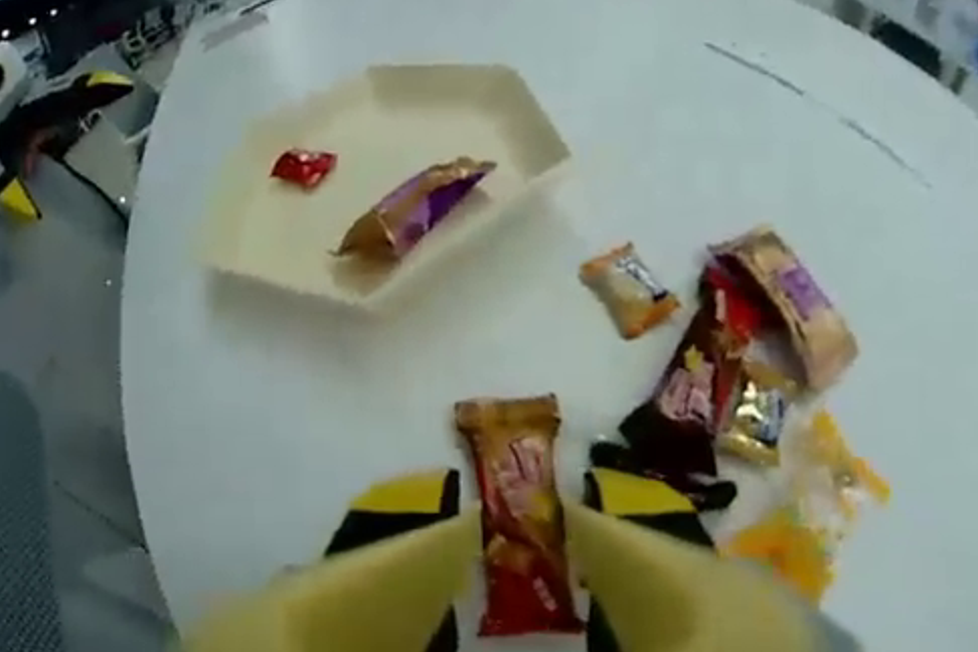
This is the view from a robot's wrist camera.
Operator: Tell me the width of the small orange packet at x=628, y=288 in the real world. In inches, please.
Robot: 0.9in
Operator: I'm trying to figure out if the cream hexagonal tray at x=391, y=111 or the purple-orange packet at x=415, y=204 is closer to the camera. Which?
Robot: the purple-orange packet
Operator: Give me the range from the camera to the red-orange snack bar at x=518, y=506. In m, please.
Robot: 0.118m
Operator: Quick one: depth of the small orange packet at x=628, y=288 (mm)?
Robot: 172mm
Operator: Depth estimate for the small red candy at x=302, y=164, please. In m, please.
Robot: 0.229m
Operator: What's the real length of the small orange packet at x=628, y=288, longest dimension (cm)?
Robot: 3.9cm
